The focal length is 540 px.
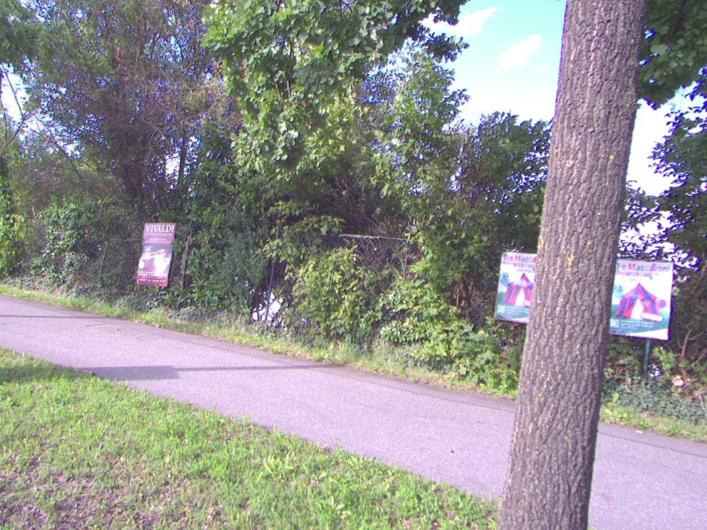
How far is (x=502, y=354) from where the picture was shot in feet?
23.6

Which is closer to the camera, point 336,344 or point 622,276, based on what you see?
point 622,276

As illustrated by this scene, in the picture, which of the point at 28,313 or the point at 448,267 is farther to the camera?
the point at 28,313

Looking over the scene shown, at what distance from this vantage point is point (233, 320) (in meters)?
9.06

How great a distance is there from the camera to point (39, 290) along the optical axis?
1138cm

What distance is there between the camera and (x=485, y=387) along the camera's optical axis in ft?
22.8

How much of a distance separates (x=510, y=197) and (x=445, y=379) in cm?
243

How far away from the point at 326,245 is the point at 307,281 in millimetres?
1815

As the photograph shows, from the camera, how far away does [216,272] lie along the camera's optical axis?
368 inches

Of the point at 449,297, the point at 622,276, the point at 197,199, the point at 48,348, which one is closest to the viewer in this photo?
the point at 622,276

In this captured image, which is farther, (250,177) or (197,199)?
(197,199)

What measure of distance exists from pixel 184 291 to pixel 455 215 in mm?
5141

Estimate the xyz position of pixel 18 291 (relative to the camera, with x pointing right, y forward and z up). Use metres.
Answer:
(-7.56, 11.32, -0.57)

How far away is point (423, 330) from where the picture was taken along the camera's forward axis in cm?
753

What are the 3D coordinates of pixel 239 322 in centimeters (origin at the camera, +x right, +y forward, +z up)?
(-196, 897, -95)

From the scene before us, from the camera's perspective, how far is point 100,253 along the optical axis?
11.7m

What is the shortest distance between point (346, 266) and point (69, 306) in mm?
6027

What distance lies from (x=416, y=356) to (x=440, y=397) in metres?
1.08

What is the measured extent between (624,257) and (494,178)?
5837mm

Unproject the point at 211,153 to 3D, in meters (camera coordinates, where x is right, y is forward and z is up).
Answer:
(-2.63, 9.70, 1.99)

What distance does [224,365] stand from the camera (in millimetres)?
6740

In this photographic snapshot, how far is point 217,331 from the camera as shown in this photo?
8809 mm

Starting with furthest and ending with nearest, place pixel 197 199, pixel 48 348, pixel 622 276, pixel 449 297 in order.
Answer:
pixel 197 199, pixel 449 297, pixel 48 348, pixel 622 276
